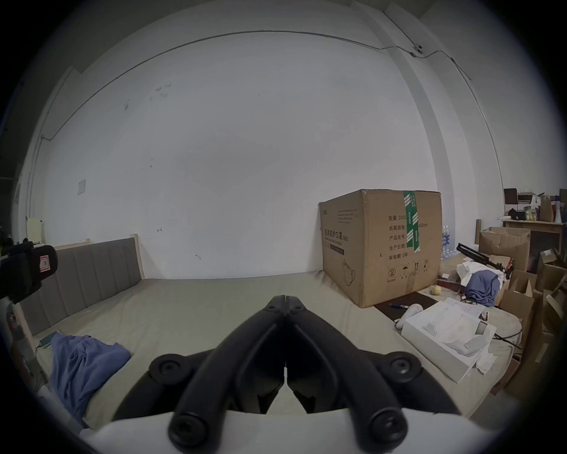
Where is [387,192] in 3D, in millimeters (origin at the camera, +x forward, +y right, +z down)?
(595, 428, -143)

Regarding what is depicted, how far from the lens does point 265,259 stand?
1.189m

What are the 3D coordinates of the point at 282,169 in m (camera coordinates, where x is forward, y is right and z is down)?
(1.174, -0.004, -0.420)

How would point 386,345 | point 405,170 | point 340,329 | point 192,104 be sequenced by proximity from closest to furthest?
point 386,345
point 340,329
point 192,104
point 405,170

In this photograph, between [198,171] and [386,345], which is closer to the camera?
[386,345]

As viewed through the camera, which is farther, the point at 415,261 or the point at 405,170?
the point at 405,170

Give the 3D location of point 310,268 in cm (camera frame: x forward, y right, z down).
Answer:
(121.8, 20.5, 30.5)

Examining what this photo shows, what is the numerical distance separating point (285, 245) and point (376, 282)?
70.2cm

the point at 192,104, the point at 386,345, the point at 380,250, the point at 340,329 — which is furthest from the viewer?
the point at 192,104

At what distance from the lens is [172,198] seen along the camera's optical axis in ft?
3.647

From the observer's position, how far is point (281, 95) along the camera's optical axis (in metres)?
1.136

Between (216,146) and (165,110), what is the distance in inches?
29.82

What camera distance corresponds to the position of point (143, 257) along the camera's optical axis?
3.599 ft

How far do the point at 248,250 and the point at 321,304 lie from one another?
0.663 m

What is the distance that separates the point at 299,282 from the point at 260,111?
1.300 m

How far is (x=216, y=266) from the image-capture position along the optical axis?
3.802 feet

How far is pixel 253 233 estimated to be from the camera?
1.177m

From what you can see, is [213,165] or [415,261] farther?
[213,165]

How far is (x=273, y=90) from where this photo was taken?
1129 millimetres

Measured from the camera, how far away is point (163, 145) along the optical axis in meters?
1.079

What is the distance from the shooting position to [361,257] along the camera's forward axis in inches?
24.67

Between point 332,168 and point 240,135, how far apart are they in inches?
29.29

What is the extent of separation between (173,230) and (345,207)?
1201 millimetres
